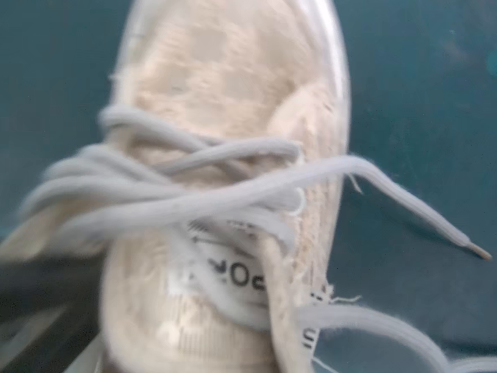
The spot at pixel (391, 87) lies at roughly 161 mm from the camera.
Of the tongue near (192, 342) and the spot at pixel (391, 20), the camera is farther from the spot at pixel (391, 20).
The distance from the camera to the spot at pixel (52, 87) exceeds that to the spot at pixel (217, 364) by 80 mm.
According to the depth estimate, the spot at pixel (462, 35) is 166 mm from the camera.
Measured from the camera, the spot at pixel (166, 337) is 72 mm away.
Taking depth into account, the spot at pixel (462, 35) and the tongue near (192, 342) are 190 mm apart.
